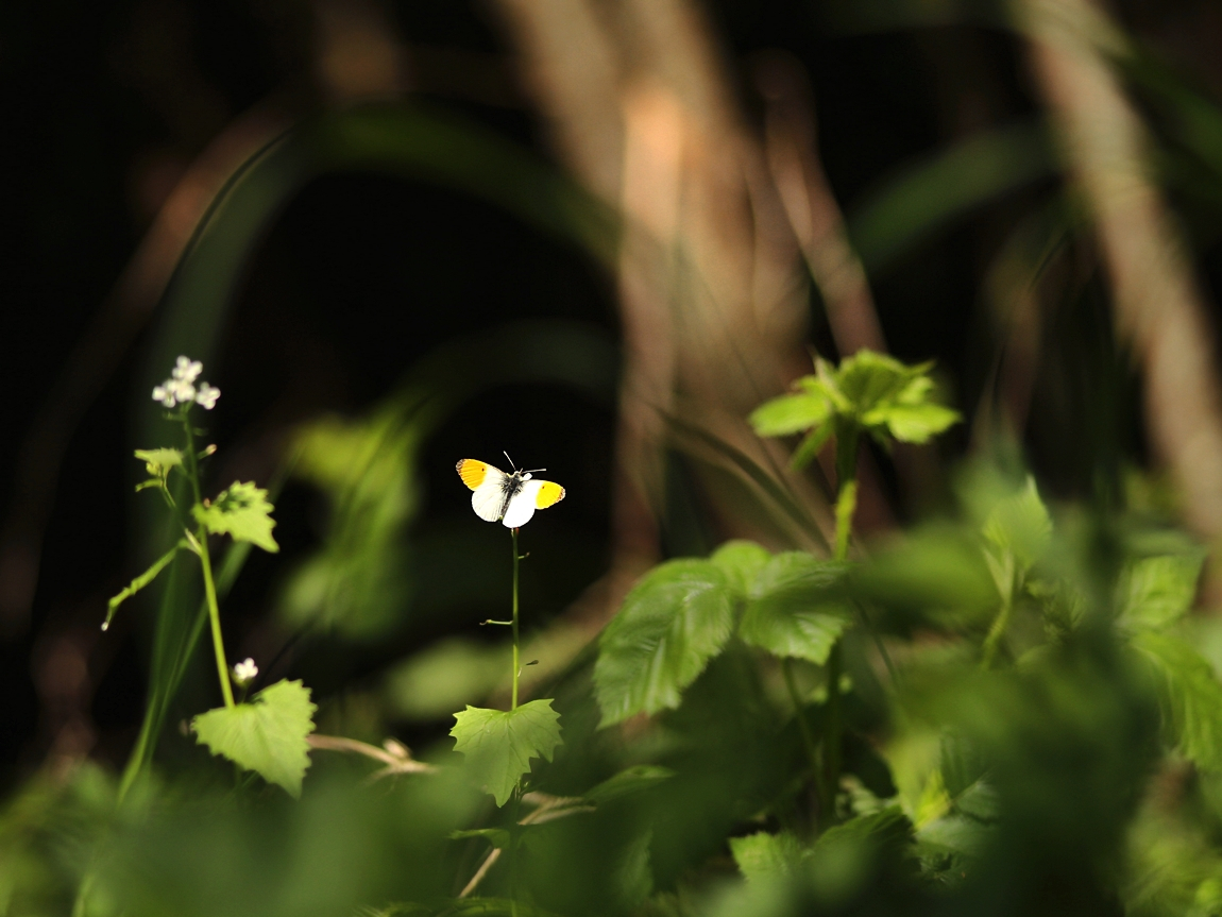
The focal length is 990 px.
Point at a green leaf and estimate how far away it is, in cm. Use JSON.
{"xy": [662, 639], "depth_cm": 35.2}
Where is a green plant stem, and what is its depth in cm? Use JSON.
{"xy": [835, 658], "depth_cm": 37.1}
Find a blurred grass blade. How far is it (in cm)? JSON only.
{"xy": [946, 188], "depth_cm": 55.9}
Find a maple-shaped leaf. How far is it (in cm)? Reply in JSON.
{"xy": [264, 733], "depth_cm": 35.1}
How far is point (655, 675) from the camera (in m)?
0.342
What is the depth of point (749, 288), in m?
0.727
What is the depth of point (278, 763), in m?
0.339
